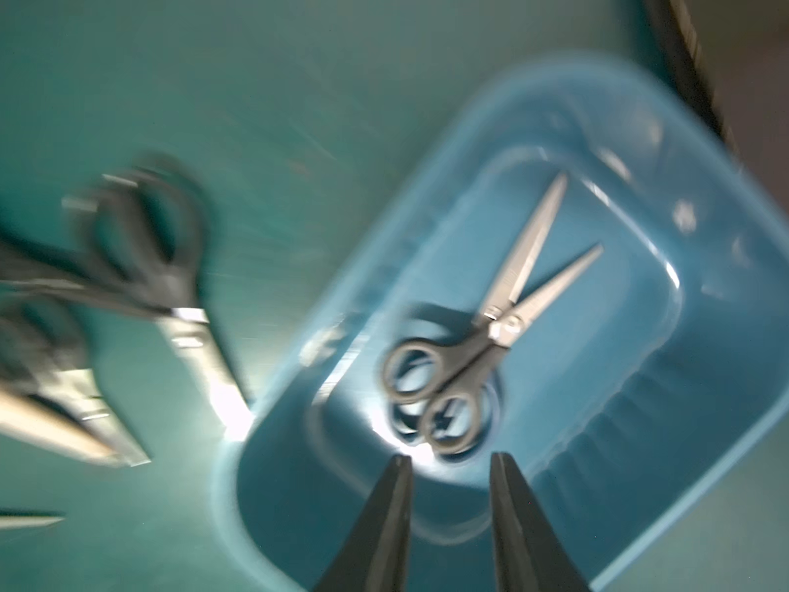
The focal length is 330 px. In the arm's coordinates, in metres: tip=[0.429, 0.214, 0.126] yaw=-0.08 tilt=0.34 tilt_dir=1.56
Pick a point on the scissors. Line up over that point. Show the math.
Scissors: at (466, 362)
Spot straight below the gripper: (442, 370)
Offset right in the image ≈ 0.013 m
Offset up in the image ≈ 0.003 m
Image right, in the arm's axes = (cos(yaw), sin(yaw)) = (cos(-0.08), sin(-0.08)) = (0.997, -0.080)
Image up, in the arm's axes = (-sin(yaw), cos(yaw)) = (0.080, 0.997)
Move = offset right × image right + offset up × image up = 0.013 × (0.997, -0.080) + 0.003 × (0.080, 0.997) = (0.013, 0.002) m
New position = tip + move = (0.429, 0.214) + (0.013, 0.002) = (0.442, 0.216) m
Length of the move = √(0.013² + 0.002²) = 0.013 m
Lined up already (within 0.02 m)? 0.013 < 0.02, so yes
